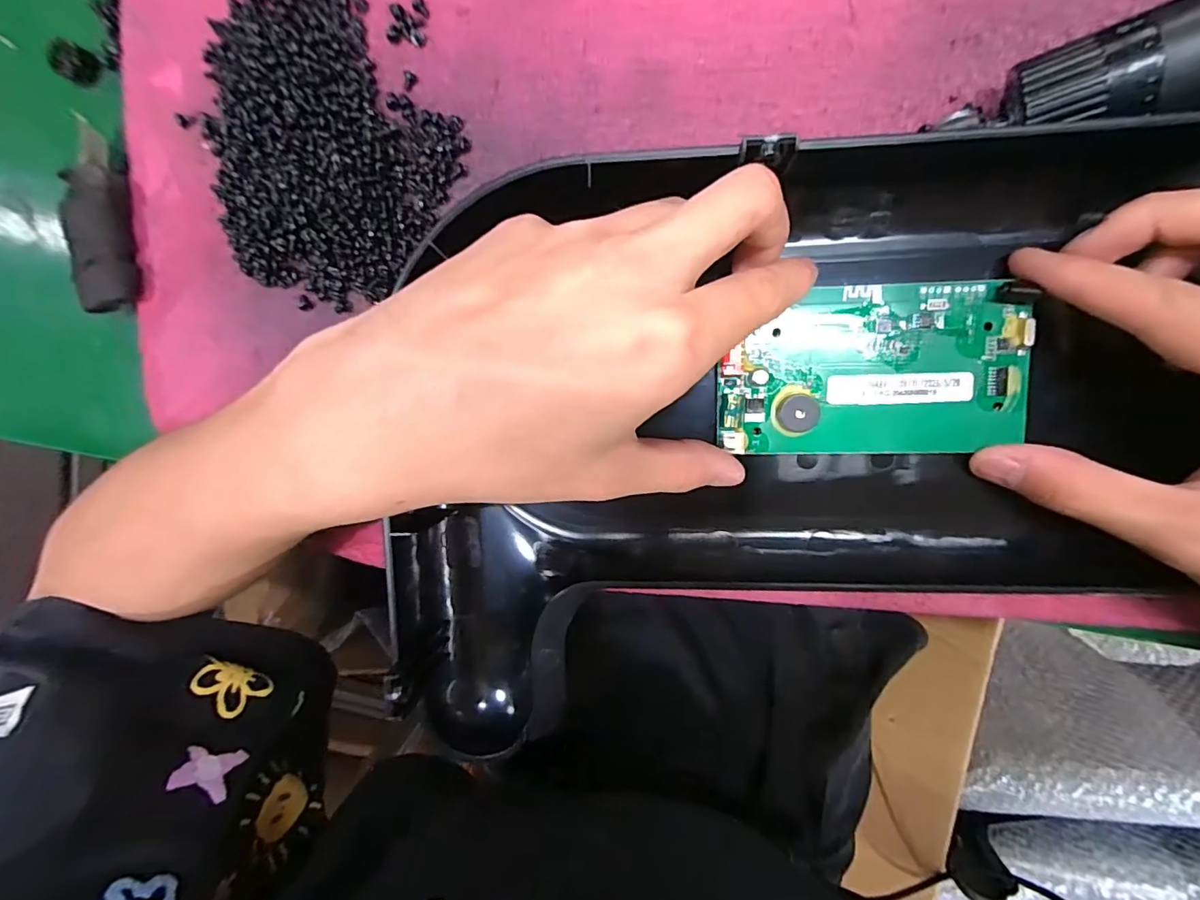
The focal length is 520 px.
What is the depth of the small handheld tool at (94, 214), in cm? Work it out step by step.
Edge pixels: (82, 117), (106, 313)
True size across the line of sight ≈ 7.9 cm
Size in the image = √((106 - 82)² + (313 - 117)²) = 197 px
Distance from the camera = focal length × true size / size in the image = 520 × 7.9 / 197 = 20.9 cm
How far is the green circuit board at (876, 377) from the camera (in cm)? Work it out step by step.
Edge pixels: (718, 367), (1028, 367)
True size across the line of sight ≈ 11.1 cm
Size in the image = 1028 - 718 = 310 px
Distance from the camera = focal length × true size / size in the image = 520 × 11.1 / 310 = 18.6 cm
